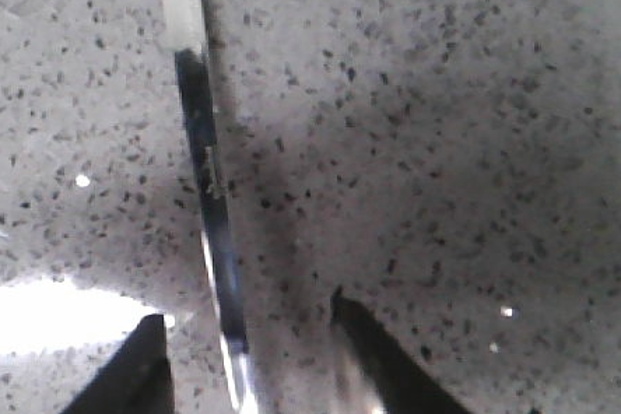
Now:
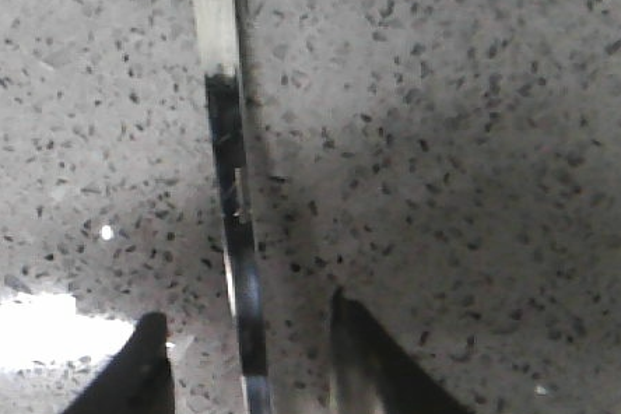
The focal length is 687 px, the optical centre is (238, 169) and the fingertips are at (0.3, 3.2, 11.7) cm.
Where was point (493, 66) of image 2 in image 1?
out of view
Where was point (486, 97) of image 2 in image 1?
[442, 27]
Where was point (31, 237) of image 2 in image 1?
[6, 186]
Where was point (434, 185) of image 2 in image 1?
[396, 117]
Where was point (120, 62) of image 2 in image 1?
[85, 8]
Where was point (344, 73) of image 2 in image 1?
[305, 10]
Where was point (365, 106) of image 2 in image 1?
[327, 42]
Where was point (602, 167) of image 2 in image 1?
[556, 91]
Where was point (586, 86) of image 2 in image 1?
[538, 11]
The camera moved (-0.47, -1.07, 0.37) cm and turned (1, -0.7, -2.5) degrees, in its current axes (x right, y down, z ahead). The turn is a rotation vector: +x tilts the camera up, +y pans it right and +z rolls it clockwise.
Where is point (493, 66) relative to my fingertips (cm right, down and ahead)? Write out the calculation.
Match in image 1: out of view, so can't triangulate
Depth by eye: about 14.2 cm
Right of the camera = (x - centre x) * depth / focal length = (493 - 238) * 14.2 / 687 = 5.3 cm
Down from the camera = (y - centre y) * depth / focal length = (66 - 169) * 14.2 / 687 = -2.1 cm
From the fingertips = (right, down, depth) - fingertips = (5.3, -2.1, 14.2) - (0.3, 3.2, 11.7) = (5.0, -5.3, 2.5) cm
Would the fingertips close on that exact spot? no
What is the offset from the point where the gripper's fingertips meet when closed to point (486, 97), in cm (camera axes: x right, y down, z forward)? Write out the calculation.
Match in image 1: (442, 27)
Lens distortion: small
Corrected for the turn = (442, 27) rotated by (-1, 0.7, 2.5) degrees = (456, 48)
Disparity in y = 48 - 97 = -49 px
Pixels from centre = 48 - 169 = -121 px
Depth = (focal length * move down - pixels from centre * move ahead) / disparity = (687 * (-1.07) - (-121) * 0.37) / (-49) = (-735.09 - (-44.77)) / (-49) = -690.32 / (-49) = 14.1 cm
Right of the camera = (x - centre x) * depth / focal length = (486 - 238) * 14.1 / 687 = 5.1 cm
Down from the camera = (y - centre y) * depth / focal length = (97 - 169) * 14.1 / 687 = -1.5 cm
From the fingertips = (right, down, depth) - fingertips = (5.1, -1.5, 14.1) - (0.3, 3.2, 11.7) = (4.8, -4.7, 2.4) cm
Would the fingertips close on that exact spot? no
